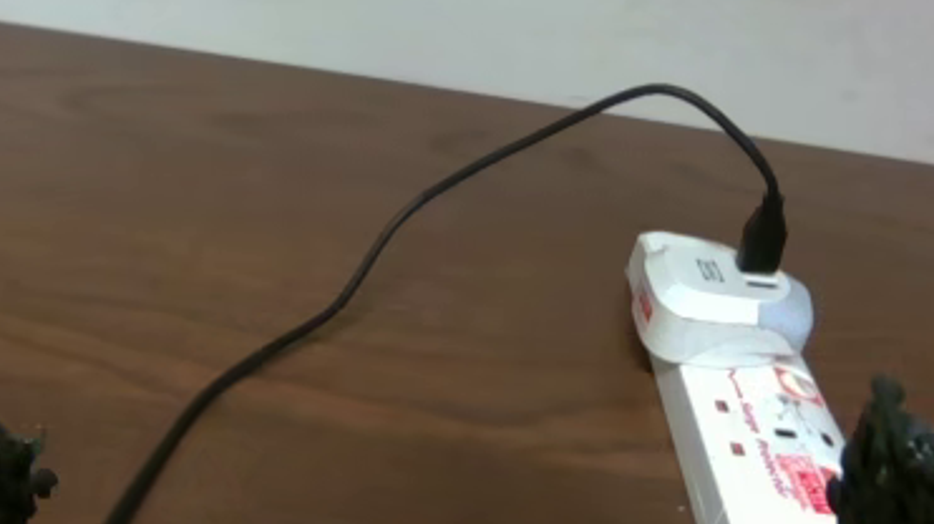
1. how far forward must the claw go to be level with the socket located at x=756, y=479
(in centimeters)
~15.1 centimeters.
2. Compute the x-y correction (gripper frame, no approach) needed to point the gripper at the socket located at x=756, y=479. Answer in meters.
Right 0.121 meters and down 0.141 meters.
